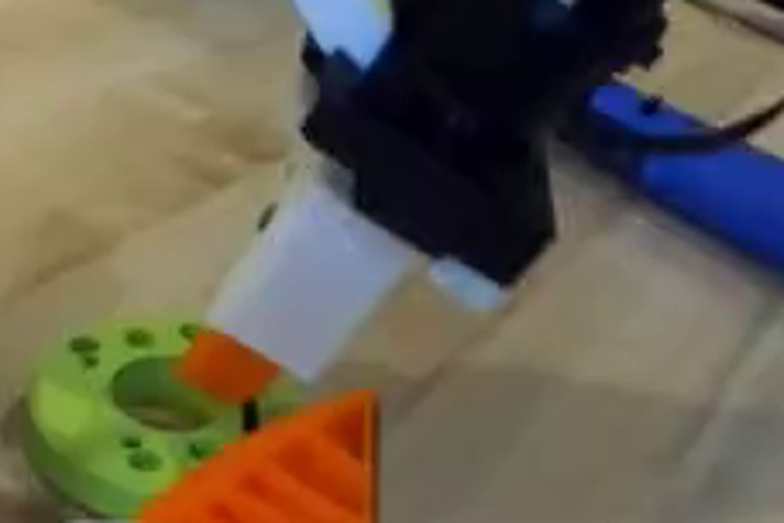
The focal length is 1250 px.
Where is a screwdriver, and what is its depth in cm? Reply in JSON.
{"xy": [737, 187], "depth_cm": 58.8}
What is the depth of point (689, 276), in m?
0.578
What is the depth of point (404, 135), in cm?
28.4
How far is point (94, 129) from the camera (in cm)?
56.4
